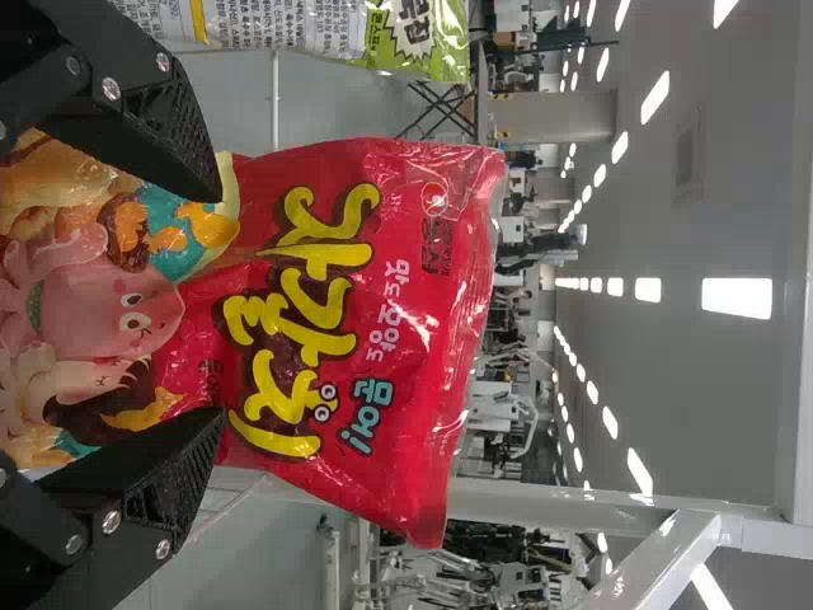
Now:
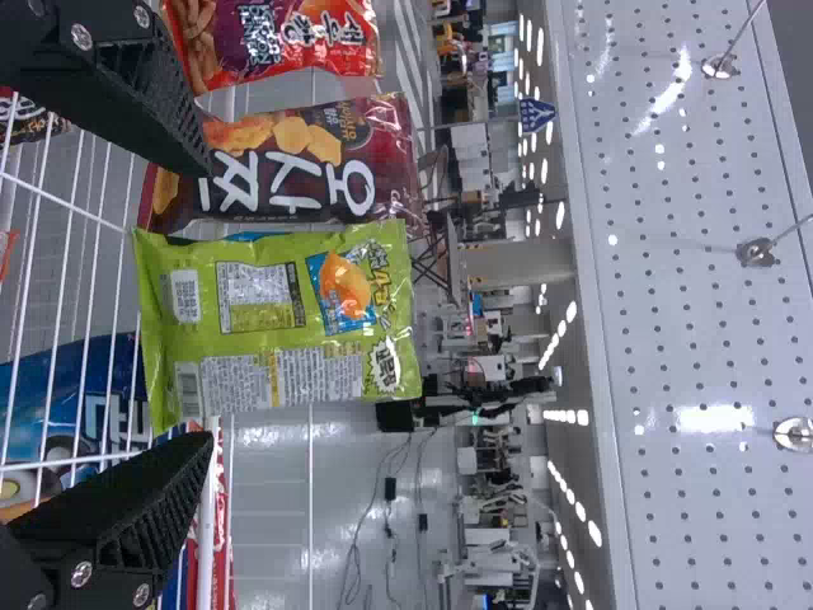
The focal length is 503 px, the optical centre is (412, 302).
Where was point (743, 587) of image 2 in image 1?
out of view
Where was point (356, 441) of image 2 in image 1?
hidden
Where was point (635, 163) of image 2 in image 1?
out of view
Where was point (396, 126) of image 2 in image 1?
out of view
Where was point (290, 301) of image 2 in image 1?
out of view
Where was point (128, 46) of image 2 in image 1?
on the gripper
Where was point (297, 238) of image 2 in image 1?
out of view
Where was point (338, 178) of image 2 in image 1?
out of view
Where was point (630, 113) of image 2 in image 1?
out of view
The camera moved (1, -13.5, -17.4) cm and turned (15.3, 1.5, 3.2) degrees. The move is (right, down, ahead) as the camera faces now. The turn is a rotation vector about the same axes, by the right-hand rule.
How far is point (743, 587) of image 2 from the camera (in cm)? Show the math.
Match in image 1: out of view, so can't triangulate
Depth ≈ 36.1 cm
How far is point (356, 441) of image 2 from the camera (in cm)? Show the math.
Match in image 1: hidden, so can't triangulate
Depth ≈ 373.8 cm
